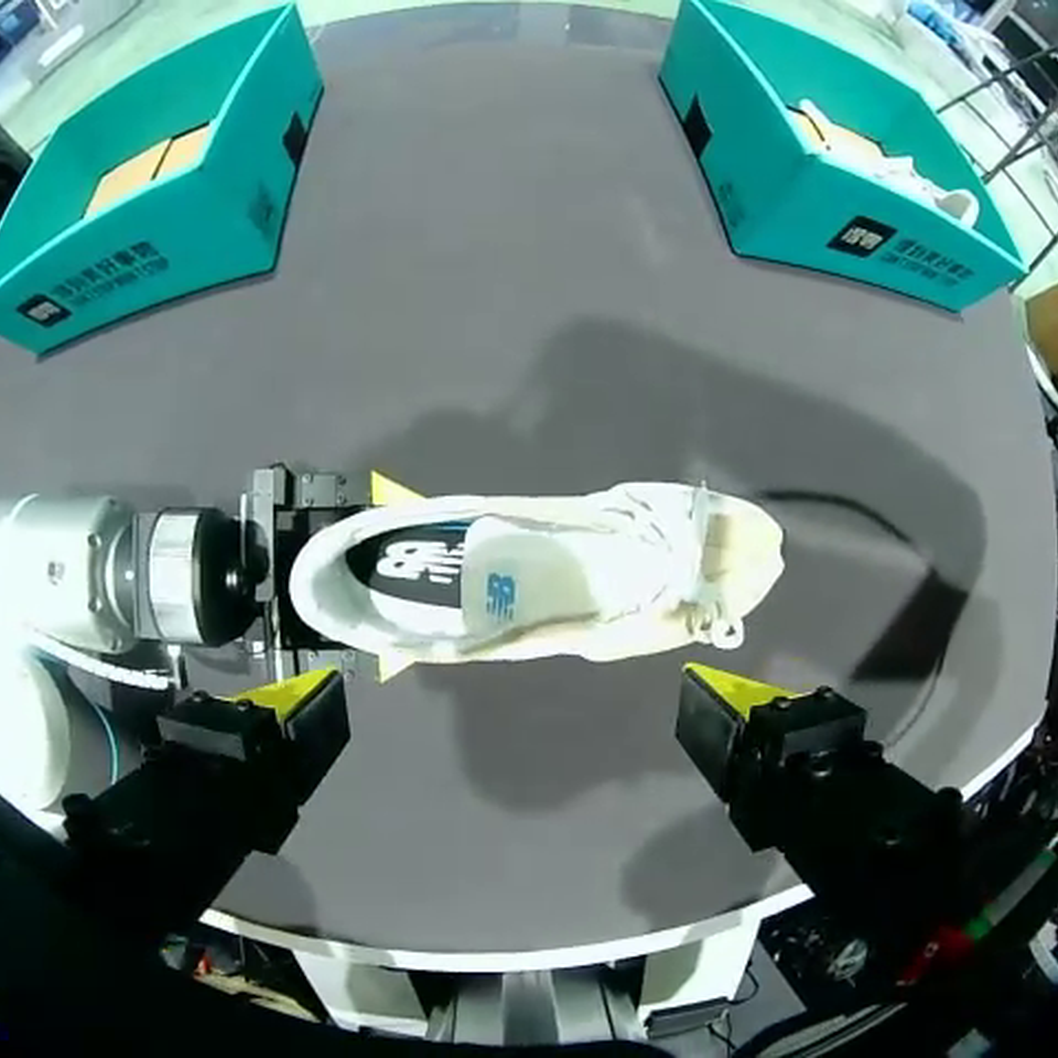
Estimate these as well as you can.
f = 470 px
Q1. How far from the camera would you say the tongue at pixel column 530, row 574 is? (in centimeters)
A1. About 22.3 cm.

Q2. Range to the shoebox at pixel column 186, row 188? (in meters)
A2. 0.200 m or so.

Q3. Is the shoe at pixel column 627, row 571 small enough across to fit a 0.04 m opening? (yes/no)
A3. no

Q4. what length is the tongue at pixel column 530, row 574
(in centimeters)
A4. I'd put the tongue at pixel column 530, row 574 at 9.7 cm.

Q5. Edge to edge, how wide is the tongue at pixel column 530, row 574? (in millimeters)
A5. About 45 mm, judging by the image.

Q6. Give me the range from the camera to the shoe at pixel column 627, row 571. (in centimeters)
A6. I'd estimate 23.3 cm.

